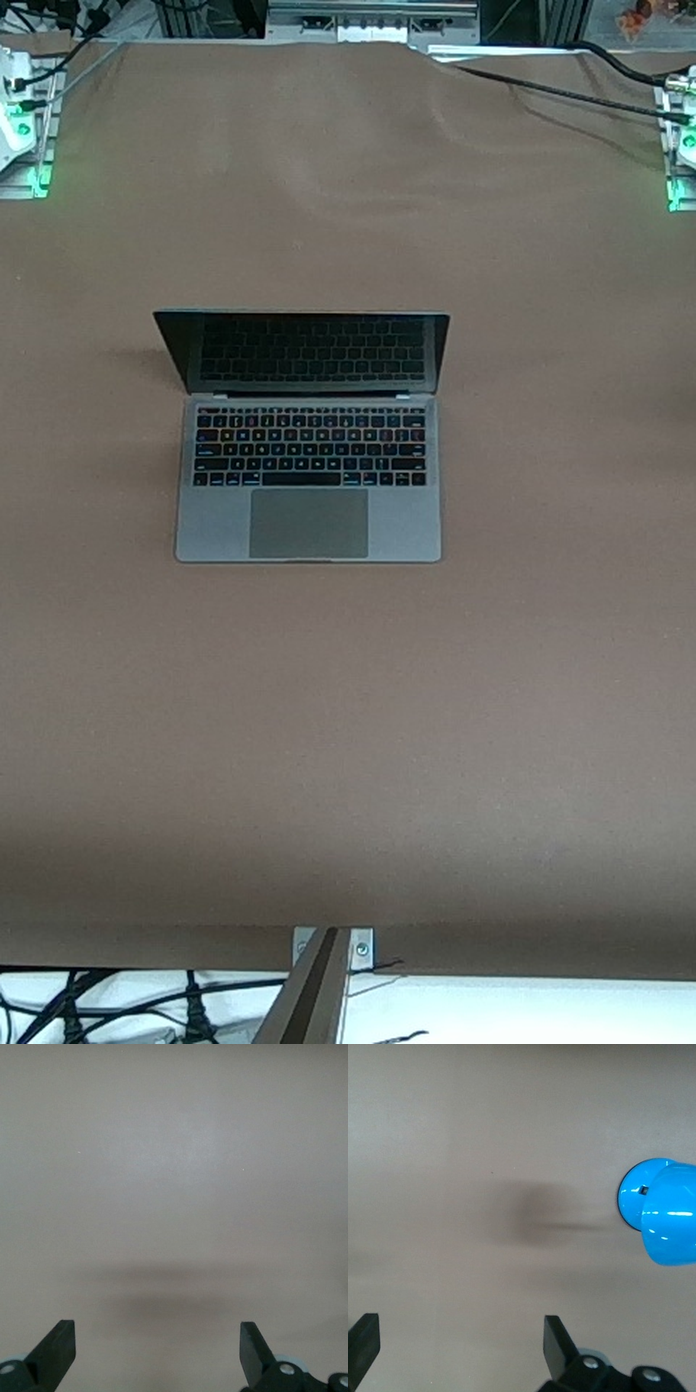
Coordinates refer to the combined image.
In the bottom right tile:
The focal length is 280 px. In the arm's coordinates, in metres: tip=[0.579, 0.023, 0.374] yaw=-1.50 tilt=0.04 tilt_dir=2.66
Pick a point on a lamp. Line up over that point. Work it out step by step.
Lamp: pixel (669, 1211)
Spot straight below the gripper: (479, 1220)
Offset right in the picture ≈ 0.207 m
Offset up in the picture ≈ 0.044 m
Picture right, in the arm's axes = (cos(yaw), sin(yaw)) = (cos(-1.50), sin(-1.50)) = (0.071, -0.997)
Picture up, in the arm's axes = (-sin(yaw), cos(yaw)) = (0.997, 0.071)
Move = offset right * picture right + offset up * picture up = 0.207 * (0.071, -0.997) + 0.044 * (0.997, 0.071) = (0.059, -0.203) m
Target = tip + move = (0.579, 0.023) + (0.059, -0.203) = (0.638, -0.180) m
Length of the move = sqrt(0.059^2 + (-0.203)^2) = 0.211 m
Already lined up (within 0.02 m)? 0.211 >= 0.02, so no
